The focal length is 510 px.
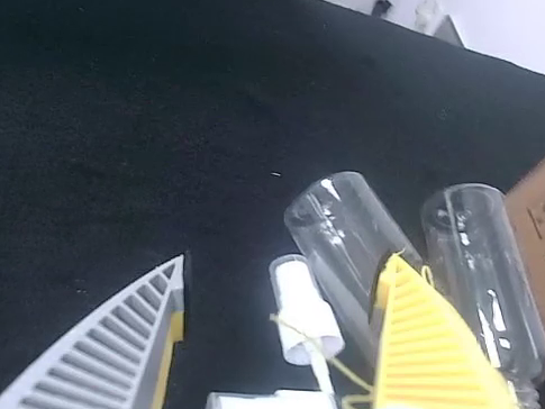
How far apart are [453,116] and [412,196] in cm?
9.9

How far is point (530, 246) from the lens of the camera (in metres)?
0.283

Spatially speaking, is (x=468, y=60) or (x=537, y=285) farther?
(x=468, y=60)

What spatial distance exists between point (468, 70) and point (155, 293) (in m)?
0.370

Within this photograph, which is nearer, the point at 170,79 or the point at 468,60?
the point at 170,79

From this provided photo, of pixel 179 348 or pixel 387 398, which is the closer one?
pixel 387 398

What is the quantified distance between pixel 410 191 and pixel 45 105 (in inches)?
7.79

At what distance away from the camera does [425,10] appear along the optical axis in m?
1.622

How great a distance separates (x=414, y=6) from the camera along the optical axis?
67.04 inches

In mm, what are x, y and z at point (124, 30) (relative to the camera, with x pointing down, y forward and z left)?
(-101, 292, 86)

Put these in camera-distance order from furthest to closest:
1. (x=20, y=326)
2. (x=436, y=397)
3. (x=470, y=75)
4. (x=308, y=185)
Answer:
(x=470, y=75), (x=308, y=185), (x=20, y=326), (x=436, y=397)

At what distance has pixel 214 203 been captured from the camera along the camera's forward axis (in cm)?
23.8

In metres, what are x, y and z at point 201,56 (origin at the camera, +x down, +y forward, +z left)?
(-0.088, 0.303, 0.042)

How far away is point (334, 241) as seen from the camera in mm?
213

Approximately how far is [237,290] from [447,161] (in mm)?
178

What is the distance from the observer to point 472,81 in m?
0.402

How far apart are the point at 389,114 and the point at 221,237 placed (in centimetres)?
16.2

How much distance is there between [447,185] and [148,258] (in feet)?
0.615

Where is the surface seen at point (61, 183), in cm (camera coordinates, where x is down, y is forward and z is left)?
(-0.9, 21.5, 9.0)

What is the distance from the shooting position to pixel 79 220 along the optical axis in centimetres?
20.7

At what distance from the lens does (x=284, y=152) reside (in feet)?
0.909

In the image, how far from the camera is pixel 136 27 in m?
0.297

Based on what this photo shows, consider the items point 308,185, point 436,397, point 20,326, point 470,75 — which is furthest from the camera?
point 470,75
